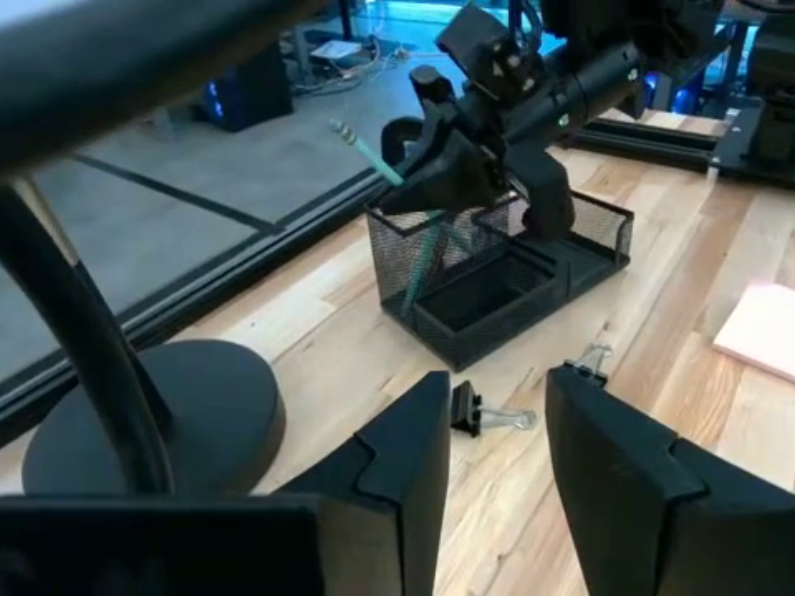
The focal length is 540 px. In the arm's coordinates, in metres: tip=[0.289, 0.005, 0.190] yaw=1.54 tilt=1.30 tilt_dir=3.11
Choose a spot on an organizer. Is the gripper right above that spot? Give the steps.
Organizer: pixel (476, 278)
Going straight down, the gripper lands: below the picture
Gap right in the picture ≈ 0.008 m
Gap up in the picture ≈ 0.291 m
Picture right, in the arm's axes = (cos(yaw), sin(yaw)) = (cos(1.54), sin(1.54)) = (0.031, 1.000)
Picture up, in the arm's axes = (-sin(yaw), cos(yaw)) = (-1.000, 0.031)
Move = gap right × picture right + gap up × picture up = 0.008 × (0.031, 1.000) + 0.291 × (-1.000, 0.031) = (-0.291, 0.017) m
Target = tip + move = (0.289, 0.005) + (-0.291, 0.017) = (-0.002, 0.022) m
Distance to move = √((-0.291)² + 0.017²) = 0.291 m
Lined up (within 0.02 m)? 0.291 ≥ 0.02, so no
